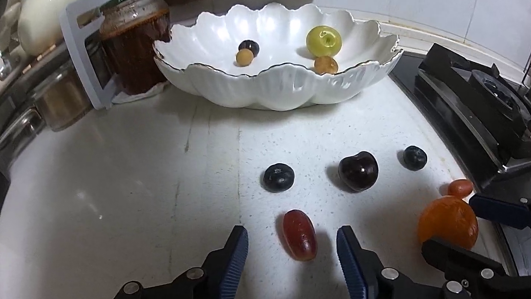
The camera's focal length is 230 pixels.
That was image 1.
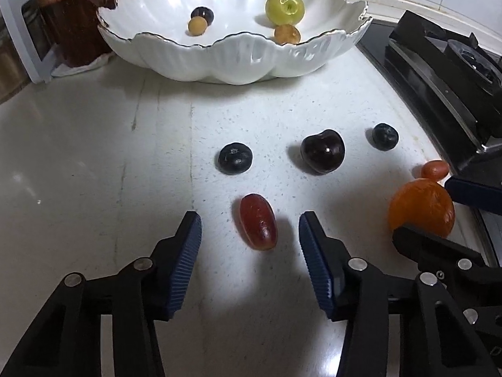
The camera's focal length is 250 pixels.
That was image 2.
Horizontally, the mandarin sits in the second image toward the right.
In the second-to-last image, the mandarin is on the right.
